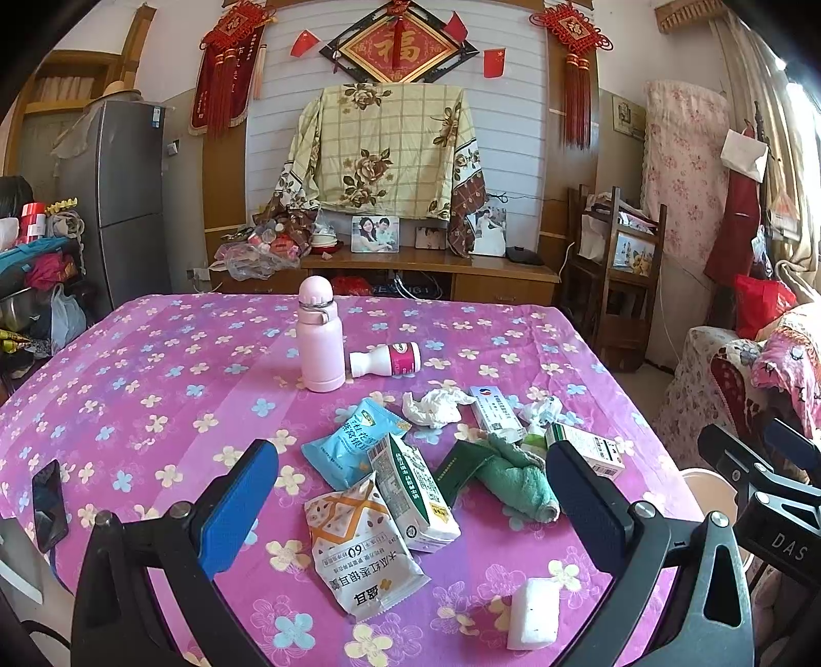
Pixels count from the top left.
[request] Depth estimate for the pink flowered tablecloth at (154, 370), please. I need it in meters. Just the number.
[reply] 0.471
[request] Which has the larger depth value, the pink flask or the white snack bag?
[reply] pink flask
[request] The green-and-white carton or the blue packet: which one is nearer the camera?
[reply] green-and-white carton
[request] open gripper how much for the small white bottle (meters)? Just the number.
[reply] 0.050
